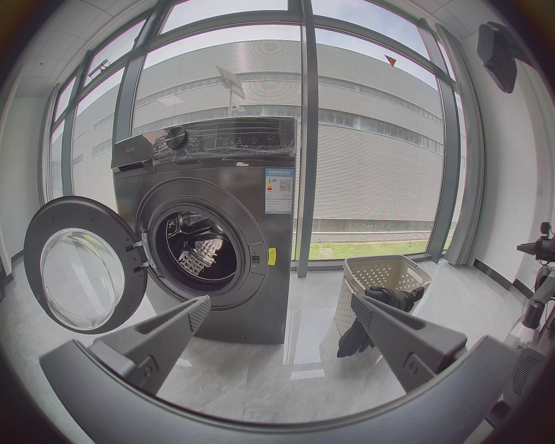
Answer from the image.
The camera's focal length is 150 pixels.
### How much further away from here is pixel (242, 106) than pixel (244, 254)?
402 mm.

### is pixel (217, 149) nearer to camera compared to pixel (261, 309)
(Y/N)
Y.

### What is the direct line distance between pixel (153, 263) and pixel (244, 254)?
347 mm.

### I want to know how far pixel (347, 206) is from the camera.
1029 mm.

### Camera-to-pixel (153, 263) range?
425 mm.

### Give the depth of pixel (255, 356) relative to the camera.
500 mm.

